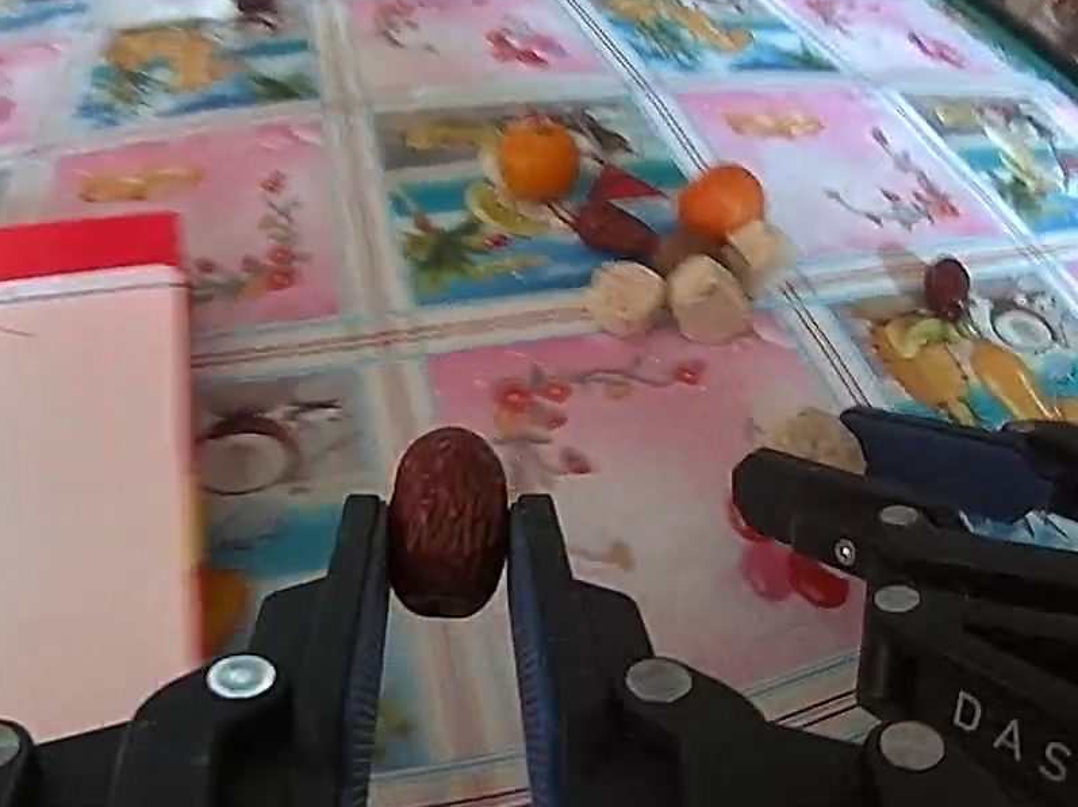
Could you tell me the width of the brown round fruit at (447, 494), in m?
about 0.015 meters
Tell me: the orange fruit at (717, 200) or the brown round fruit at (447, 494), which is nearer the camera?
the brown round fruit
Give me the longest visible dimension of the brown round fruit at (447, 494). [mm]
about 26 millimeters
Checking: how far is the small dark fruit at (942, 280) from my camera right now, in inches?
about 10.3 inches
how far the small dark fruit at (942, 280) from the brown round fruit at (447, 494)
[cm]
about 24.2 centimeters
